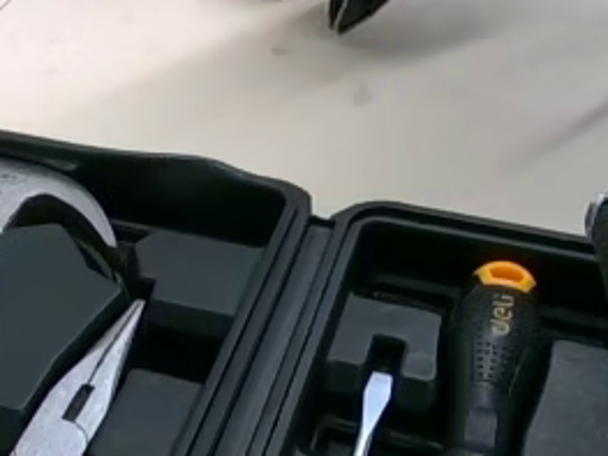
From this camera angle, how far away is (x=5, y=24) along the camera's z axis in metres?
0.470

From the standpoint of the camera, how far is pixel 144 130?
39.4 cm

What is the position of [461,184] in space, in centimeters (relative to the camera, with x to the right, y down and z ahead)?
(6.1, -1.7, 36.6)

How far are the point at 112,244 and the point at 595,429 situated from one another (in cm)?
14.6

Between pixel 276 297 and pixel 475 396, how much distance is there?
62mm

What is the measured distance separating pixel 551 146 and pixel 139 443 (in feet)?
0.777

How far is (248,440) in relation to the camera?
22.1cm

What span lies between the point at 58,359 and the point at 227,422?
5.1 cm

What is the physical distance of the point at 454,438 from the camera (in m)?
0.230

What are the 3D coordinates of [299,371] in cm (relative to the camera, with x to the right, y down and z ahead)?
(-0.2, 3.8, 24.1)

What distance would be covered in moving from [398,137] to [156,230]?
5.02 inches

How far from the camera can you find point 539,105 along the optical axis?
1.354 ft

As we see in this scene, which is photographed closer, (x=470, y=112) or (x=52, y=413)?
(x=52, y=413)

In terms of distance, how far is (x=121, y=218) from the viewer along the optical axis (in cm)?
31.2

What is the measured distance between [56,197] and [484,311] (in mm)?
141

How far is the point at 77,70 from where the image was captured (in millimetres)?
431

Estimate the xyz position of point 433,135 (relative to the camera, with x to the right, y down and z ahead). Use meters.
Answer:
(0.053, -0.038, 0.392)

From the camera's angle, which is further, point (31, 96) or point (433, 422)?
point (31, 96)

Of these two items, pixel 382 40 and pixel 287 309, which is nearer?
pixel 287 309

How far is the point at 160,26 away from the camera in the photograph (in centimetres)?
46.3

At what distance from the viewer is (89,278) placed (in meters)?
0.265
